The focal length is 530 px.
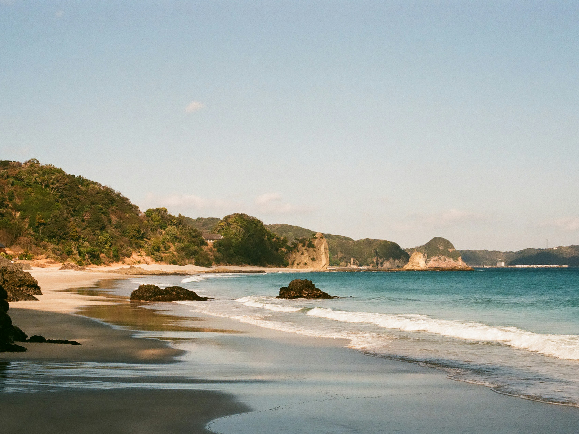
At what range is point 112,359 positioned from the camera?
1051 cm

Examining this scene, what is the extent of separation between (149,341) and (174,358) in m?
3.07

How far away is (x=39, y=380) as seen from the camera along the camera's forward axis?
770 cm

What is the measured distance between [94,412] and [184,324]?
12.8 metres

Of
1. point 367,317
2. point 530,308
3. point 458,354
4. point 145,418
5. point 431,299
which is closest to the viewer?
point 145,418

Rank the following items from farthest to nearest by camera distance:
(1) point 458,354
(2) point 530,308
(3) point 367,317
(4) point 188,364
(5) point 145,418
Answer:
(2) point 530,308
(3) point 367,317
(1) point 458,354
(4) point 188,364
(5) point 145,418

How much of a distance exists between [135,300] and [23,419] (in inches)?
1017

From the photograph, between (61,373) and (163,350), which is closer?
(61,373)

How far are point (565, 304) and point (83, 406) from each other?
3215cm

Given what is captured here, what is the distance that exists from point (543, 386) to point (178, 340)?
906 cm

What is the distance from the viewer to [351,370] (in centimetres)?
1009

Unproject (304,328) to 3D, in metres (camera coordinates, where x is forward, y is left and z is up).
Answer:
(18.38, -0.54, -3.89)

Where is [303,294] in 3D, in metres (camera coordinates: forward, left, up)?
(35.05, -0.96, -5.14)

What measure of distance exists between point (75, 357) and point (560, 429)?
27.9ft

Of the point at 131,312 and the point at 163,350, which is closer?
the point at 163,350

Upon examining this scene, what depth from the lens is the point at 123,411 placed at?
6.13 m

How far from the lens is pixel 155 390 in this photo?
7.46 meters

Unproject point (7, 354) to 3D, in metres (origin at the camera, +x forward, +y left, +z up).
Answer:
(10.09, 5.34, -2.61)

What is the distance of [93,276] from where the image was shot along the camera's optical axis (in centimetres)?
6833

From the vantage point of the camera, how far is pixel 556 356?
1186 centimetres

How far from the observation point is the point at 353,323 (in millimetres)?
20375

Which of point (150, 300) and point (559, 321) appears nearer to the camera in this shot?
point (559, 321)

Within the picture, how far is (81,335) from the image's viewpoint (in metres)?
14.3
